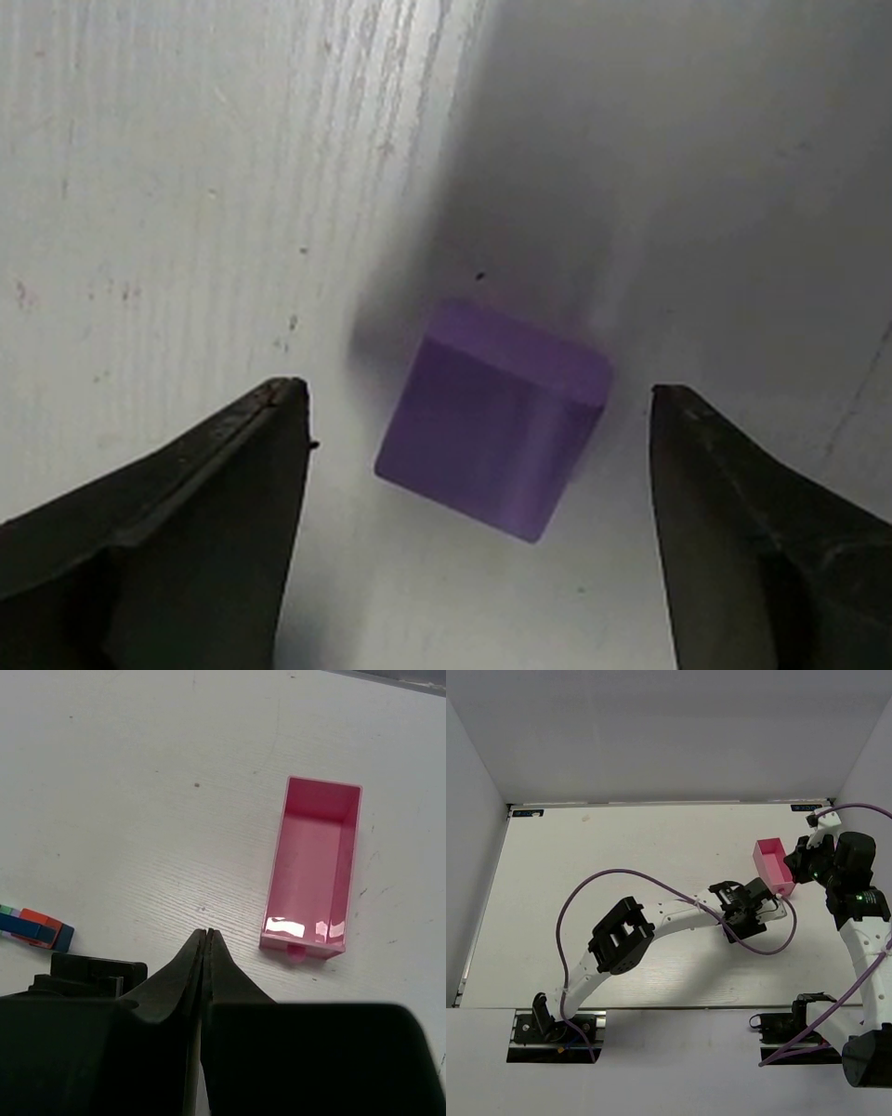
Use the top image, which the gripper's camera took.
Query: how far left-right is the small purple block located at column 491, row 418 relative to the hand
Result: Something like 3 mm right.
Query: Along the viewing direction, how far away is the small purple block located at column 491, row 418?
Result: 148 mm from the camera.
